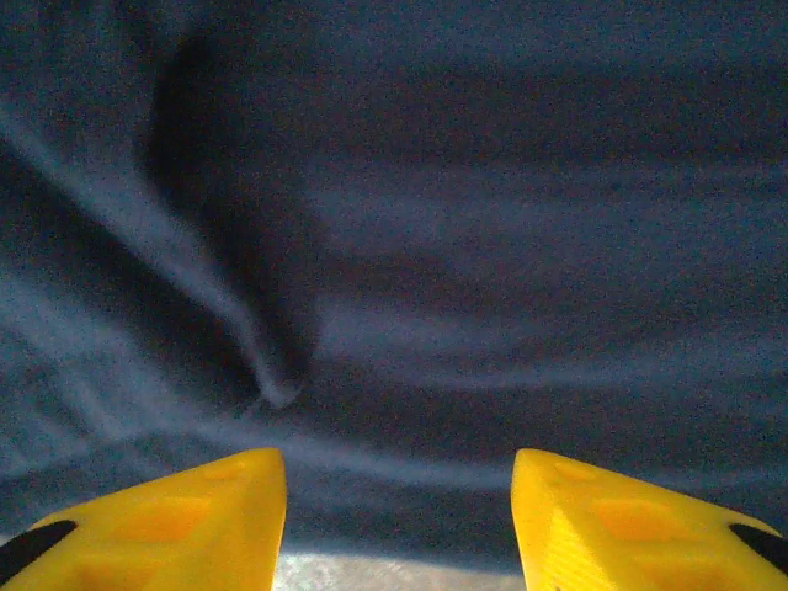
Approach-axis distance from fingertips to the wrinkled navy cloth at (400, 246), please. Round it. around 5 centimetres
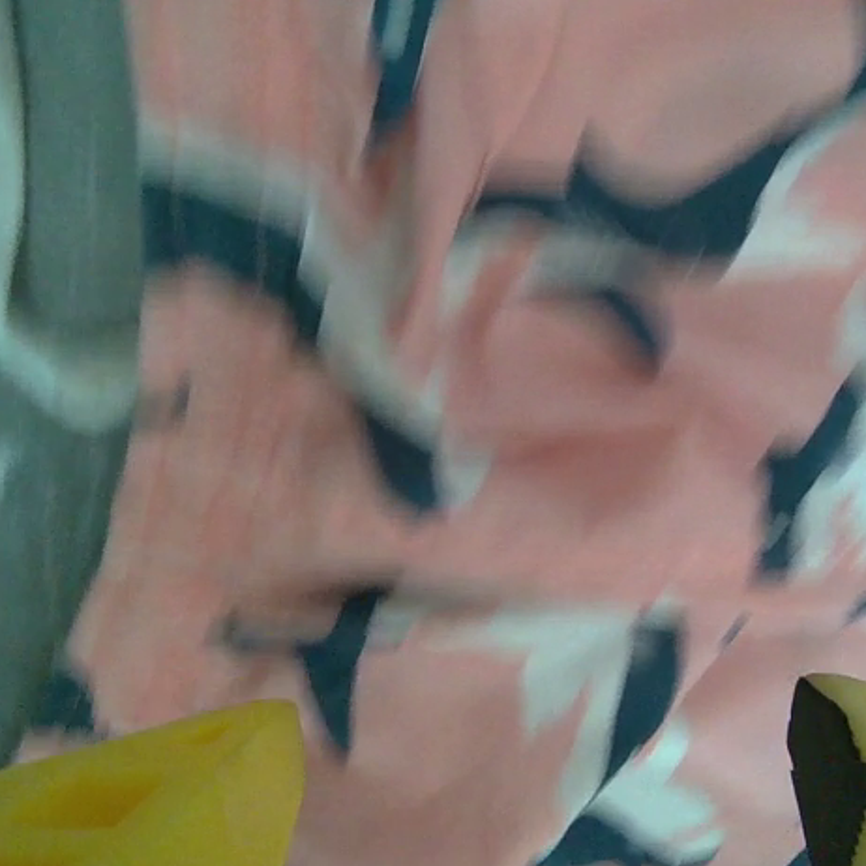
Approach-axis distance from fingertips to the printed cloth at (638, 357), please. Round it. around 10 centimetres
